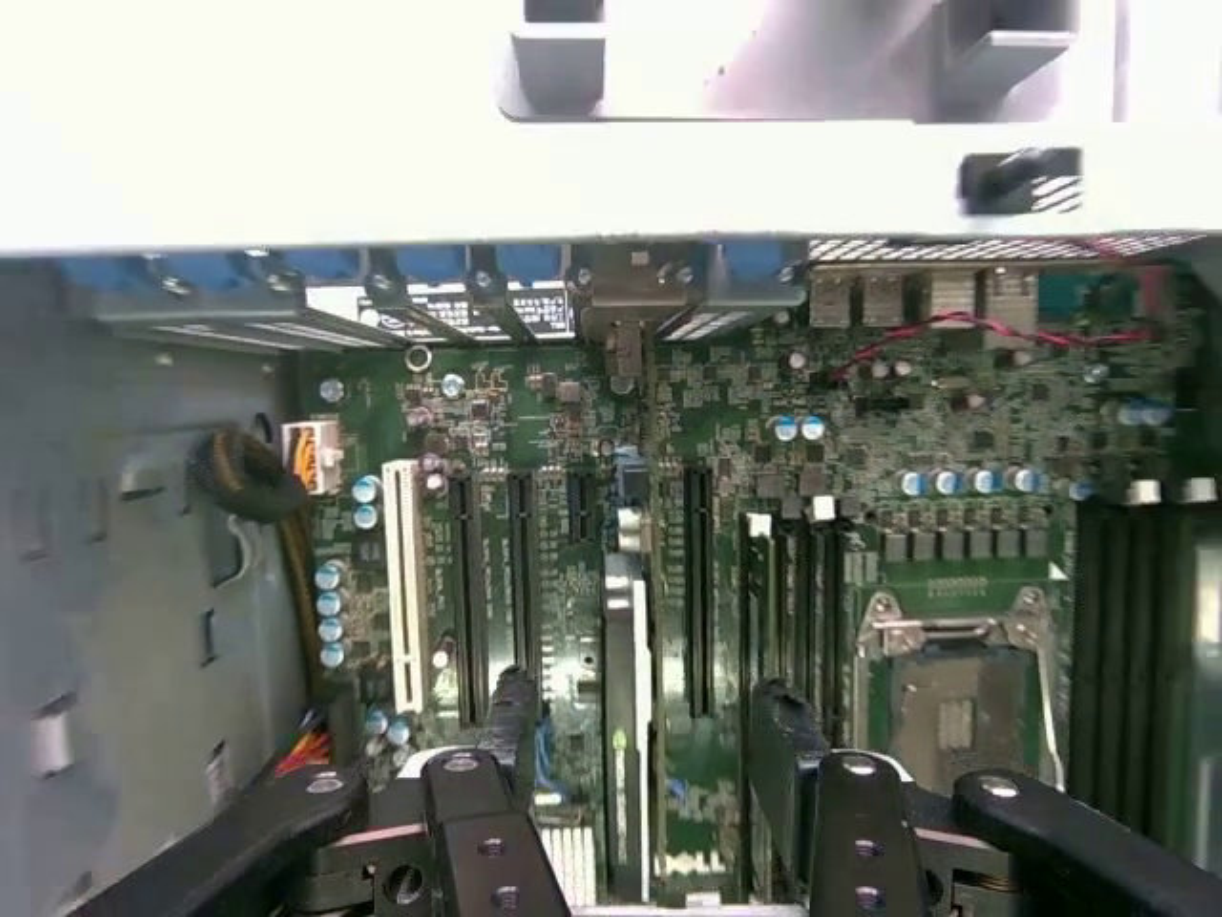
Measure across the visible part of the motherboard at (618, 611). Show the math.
Real size ≈ 27.4 cm
Opposite edges: (323, 660), (1075, 537)
Apparent size = √((1075 - 323)² + (660 - 537)²) = 762 px
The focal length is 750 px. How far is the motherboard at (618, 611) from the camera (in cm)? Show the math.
Depth = focal length × real size / apparent size = 750 × 27.4 / 762 = 27.0 cm
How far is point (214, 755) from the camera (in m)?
0.21
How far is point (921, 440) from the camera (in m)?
0.27
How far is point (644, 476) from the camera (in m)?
0.20
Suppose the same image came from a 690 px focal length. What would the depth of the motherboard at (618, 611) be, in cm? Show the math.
Depth = focal length × real size / apparent size = 690 × 27.4 / 762 = 24.8 cm
